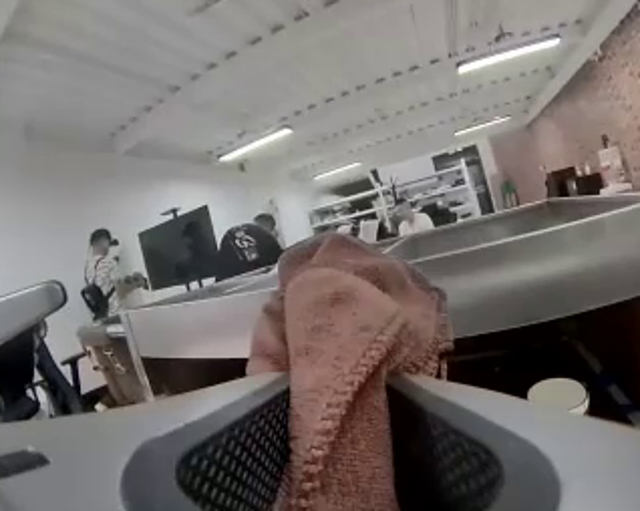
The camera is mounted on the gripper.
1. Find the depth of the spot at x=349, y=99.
396.6 centimeters
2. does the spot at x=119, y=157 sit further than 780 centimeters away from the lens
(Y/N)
N
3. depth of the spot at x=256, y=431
8.3 centimeters
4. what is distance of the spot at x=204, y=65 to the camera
250.3 centimeters
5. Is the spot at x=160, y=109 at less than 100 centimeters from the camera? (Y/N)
N
